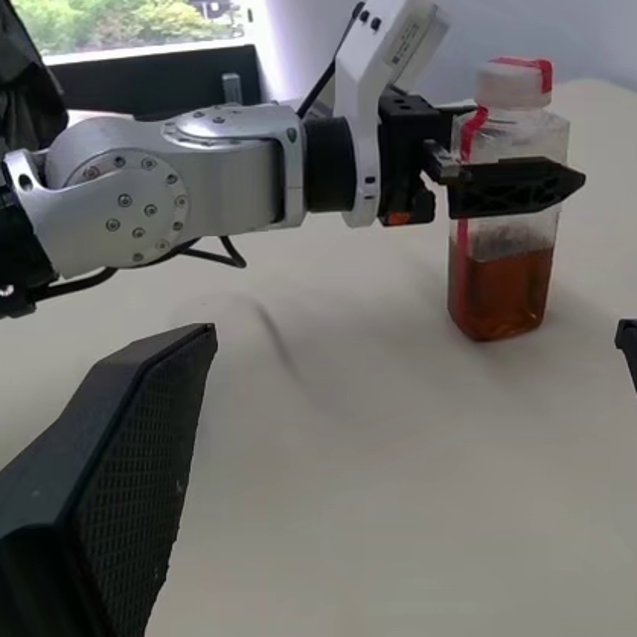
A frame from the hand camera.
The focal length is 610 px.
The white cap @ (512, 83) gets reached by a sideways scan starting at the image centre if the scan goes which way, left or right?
Right.
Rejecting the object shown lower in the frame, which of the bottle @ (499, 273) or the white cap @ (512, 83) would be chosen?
The white cap.
